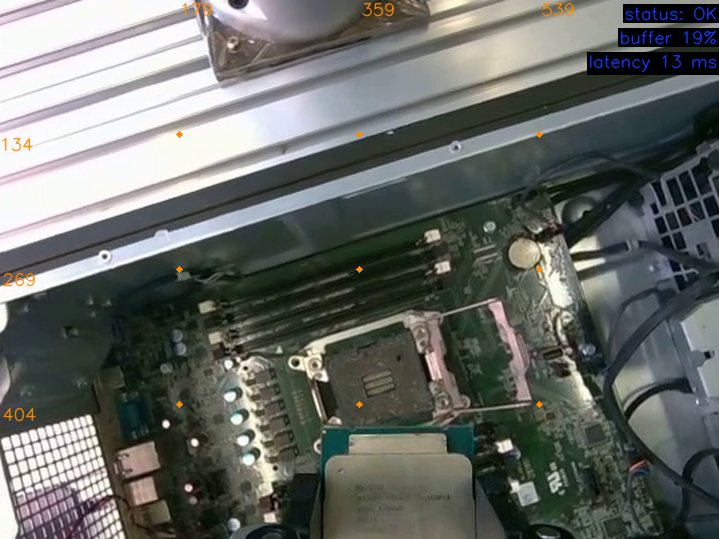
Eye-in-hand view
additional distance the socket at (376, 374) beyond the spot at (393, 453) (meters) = 0.184
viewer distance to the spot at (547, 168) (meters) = 0.311
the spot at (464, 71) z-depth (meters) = 0.377
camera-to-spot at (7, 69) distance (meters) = 0.384
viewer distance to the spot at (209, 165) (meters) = 0.377
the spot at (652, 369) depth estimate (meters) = 0.345
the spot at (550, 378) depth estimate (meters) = 0.334
